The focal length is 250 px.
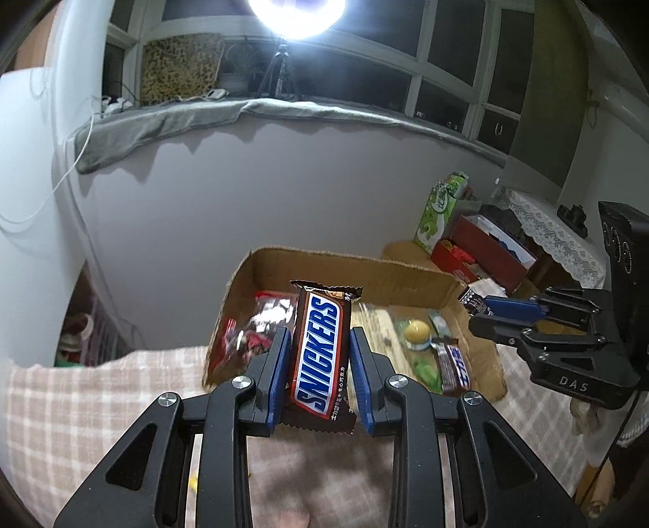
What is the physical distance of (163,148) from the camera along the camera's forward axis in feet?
1.333

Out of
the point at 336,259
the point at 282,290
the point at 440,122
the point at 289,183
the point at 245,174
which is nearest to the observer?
the point at 336,259

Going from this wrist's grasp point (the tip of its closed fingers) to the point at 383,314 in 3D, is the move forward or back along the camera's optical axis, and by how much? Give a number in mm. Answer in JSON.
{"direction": "forward", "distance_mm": 120}

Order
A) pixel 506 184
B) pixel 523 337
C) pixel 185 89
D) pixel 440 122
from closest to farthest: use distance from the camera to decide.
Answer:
pixel 523 337, pixel 185 89, pixel 506 184, pixel 440 122

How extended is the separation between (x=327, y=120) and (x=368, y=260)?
0.422 m

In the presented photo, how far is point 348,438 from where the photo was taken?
18.3 cm

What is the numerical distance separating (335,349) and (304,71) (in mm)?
1372

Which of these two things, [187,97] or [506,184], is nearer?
[187,97]

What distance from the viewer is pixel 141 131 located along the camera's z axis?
35.1cm

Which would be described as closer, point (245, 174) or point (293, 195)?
point (245, 174)

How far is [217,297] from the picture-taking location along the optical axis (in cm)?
71.5

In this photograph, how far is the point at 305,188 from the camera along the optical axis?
61.1 cm

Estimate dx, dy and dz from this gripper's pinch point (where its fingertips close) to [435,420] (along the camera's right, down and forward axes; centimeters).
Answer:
(3.4, 1.0, -7.2)

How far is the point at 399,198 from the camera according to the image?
29.89 inches

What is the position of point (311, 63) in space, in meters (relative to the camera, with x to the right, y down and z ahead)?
(-0.043, -1.063, 0.959)

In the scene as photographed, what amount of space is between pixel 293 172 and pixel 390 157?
0.292m

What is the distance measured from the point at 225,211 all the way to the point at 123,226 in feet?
0.884

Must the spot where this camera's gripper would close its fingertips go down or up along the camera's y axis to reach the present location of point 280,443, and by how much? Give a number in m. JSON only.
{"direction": "down", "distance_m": 0.111}

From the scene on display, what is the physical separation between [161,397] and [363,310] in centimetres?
20.0

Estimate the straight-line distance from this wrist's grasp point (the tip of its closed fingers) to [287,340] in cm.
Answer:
2.6

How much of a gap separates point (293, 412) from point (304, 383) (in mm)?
13

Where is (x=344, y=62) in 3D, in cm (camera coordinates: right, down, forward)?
(13.4, -112.2, 100.1)

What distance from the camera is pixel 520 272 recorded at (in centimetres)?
58.9

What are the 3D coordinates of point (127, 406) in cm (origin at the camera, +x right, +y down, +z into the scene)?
(-18.2, 12.9, 15.6)

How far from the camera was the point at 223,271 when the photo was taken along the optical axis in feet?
2.180

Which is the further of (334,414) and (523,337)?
(523,337)

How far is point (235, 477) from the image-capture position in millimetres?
41
